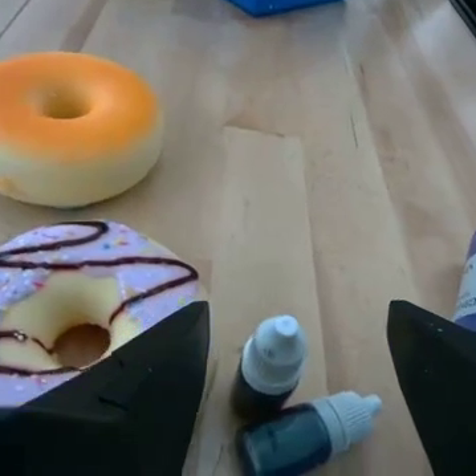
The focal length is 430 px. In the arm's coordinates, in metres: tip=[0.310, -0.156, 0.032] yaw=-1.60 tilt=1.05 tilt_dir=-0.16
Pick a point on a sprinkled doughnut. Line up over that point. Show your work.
Sprinkled doughnut: pixel (78, 272)
Where the gripper would land: (301, 319)
Offset right in the picture: about -0.062 m
Offset up in the picture: about 0.019 m
Picture right, in the arm's axes = (cos(yaw), sin(yaw)) = (cos(-1.60), sin(-1.60)) = (-0.029, -1.000)
Picture up, in the arm's axes = (-sin(yaw), cos(yaw)) = (1.000, -0.029)
Move = offset right * picture right + offset up * picture up = -0.062 * (-0.029, -1.000) + 0.019 * (1.000, -0.029) = (0.021, 0.061) m
New position = tip + move = (0.310, -0.156) + (0.021, 0.061) = (0.331, -0.095) m
Distance to move = sqrt(0.021^2 + 0.061^2) = 0.065 m
Lined up already (within 0.02 m)? 0.065 >= 0.02, so no
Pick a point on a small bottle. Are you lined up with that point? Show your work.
Small bottle: pixel (276, 345)
Where the gripper would land: (301, 319)
Offset right in the picture: about -0.006 m
Offset up in the picture: about -0.006 m
Picture right, in the arm's axes = (cos(yaw), sin(yaw)) = (cos(-1.60), sin(-1.60)) = (-0.029, -1.000)
Picture up, in the arm's axes = (-sin(yaw), cos(yaw)) = (1.000, -0.029)
Move = offset right * picture right + offset up * picture up = -0.006 * (-0.029, -1.000) + (-0.006) * (1.000, -0.029) = (-0.006, 0.006) m
New position = tip + move = (0.310, -0.156) + (-0.006, 0.006) = (0.304, -0.150) m
Distance to move = sqrt((-0.006)^2 + 0.006^2) = 0.008 m
Lined up (within 0.02 m)? 0.008 < 0.02, so yes
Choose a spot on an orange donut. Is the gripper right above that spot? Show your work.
Orange donut: pixel (64, 122)
Where the gripper would land: (301, 319)
Offset right in the picture: about -0.086 m
Offset up in the picture: about 0.088 m
Picture right, in the arm's axes = (cos(yaw), sin(yaw)) = (cos(-1.60), sin(-1.60)) = (-0.029, -1.000)
Picture up, in the arm's axes = (-sin(yaw), cos(yaw)) = (1.000, -0.029)
Move = offset right * picture right + offset up * picture up = -0.086 * (-0.029, -1.000) + 0.088 * (1.000, -0.029) = (0.090, 0.083) m
New position = tip + move = (0.310, -0.156) + (0.090, 0.083) = (0.400, -0.073) m
Distance to move = sqrt(0.090^2 + 0.083^2) = 0.122 m
Lined up (within 0.02 m)? 0.122 >= 0.02, so no
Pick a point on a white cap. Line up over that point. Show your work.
White cap: pixel (346, 410)
Where the gripper would land: (301, 319)
Offset right in the picture: about 0.023 m
Offset up in the picture: about -0.011 m
Picture right, in the arm's axes = (cos(yaw), sin(yaw)) = (cos(-1.60), sin(-1.60)) = (-0.029, -1.000)
Picture up, in the arm's axes = (-sin(yaw), cos(yaw)) = (1.000, -0.029)
Move = offset right * picture right + offset up * picture up = 0.023 * (-0.029, -1.000) + (-0.011) * (1.000, -0.029) = (-0.012, -0.023) m
New position = tip + move = (0.310, -0.156) + (-0.012, -0.023) = (0.298, -0.179) m
Distance to move = sqrt((-0.012)^2 + (-0.023)^2) = 0.026 m
Lined up already (within 0.02 m)? 0.026 >= 0.02, so no
